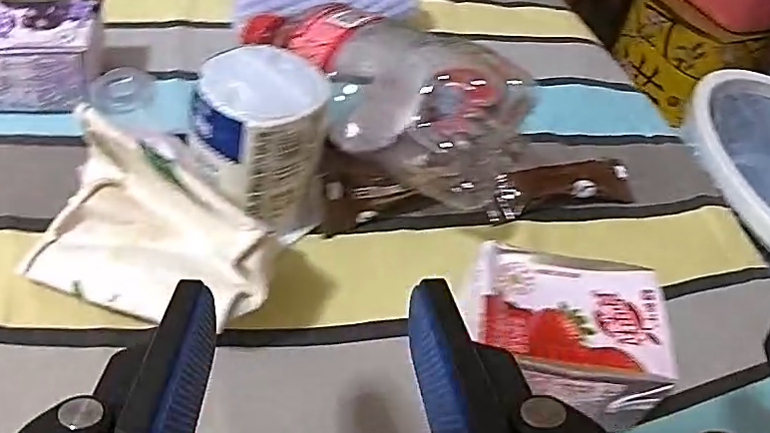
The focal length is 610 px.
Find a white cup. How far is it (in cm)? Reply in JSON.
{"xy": [260, 136], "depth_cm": 19.9}
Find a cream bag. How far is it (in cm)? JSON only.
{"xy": [144, 236], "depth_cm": 20.4}
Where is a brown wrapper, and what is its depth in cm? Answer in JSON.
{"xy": [524, 186], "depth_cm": 26.1}
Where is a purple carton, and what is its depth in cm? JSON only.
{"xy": [24, 45], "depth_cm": 25.6}
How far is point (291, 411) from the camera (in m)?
0.179
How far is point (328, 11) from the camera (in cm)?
26.3
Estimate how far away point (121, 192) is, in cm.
21.3
